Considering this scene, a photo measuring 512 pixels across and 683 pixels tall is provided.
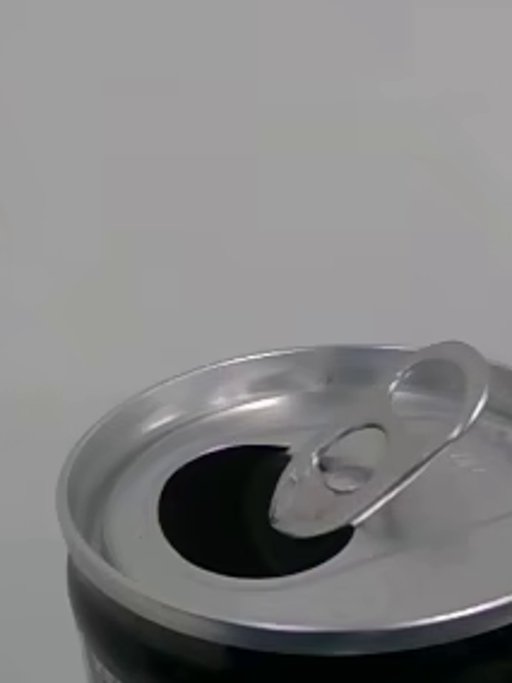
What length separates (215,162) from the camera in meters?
0.254

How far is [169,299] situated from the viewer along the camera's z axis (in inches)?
10.24

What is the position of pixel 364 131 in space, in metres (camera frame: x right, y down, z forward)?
(0.030, -0.058, 0.263)

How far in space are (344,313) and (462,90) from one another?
72mm

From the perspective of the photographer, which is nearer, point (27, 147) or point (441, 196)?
point (27, 147)

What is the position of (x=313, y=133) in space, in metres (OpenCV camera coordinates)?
(0.016, -0.056, 0.259)

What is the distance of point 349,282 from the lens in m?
0.274

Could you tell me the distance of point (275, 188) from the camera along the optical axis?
26.0 centimetres

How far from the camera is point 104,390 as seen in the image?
0.860 feet

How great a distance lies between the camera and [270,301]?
0.880ft

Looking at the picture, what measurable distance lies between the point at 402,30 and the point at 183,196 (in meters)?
0.075

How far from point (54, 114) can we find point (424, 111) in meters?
0.100

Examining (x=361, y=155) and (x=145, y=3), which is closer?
(x=145, y=3)

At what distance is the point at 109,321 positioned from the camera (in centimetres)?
25.7

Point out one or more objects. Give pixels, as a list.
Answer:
- can (342, 676)

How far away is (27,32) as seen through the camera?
23.4cm

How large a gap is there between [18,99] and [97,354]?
0.219ft
